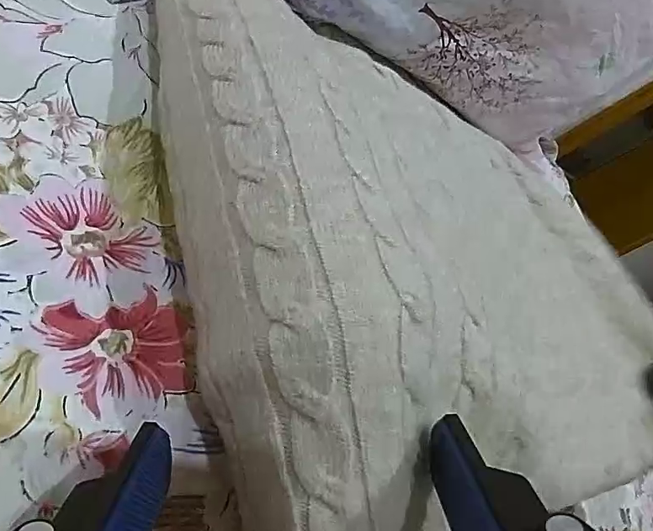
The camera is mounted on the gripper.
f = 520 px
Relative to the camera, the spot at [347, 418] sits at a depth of 11.3 cm.
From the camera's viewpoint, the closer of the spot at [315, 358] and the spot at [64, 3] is the spot at [315, 358].
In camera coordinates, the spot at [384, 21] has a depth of 29.6 cm.
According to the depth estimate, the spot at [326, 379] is 11.5 cm from the camera.
